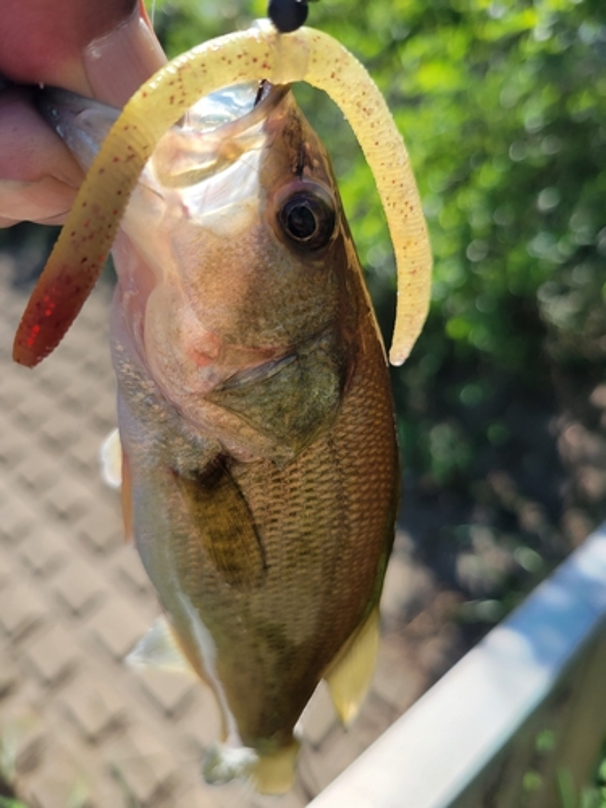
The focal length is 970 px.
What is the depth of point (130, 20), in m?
0.18
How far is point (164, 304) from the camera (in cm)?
19.7
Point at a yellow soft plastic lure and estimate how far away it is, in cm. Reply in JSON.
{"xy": [168, 109], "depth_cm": 15.5}
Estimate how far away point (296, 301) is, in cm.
20.1
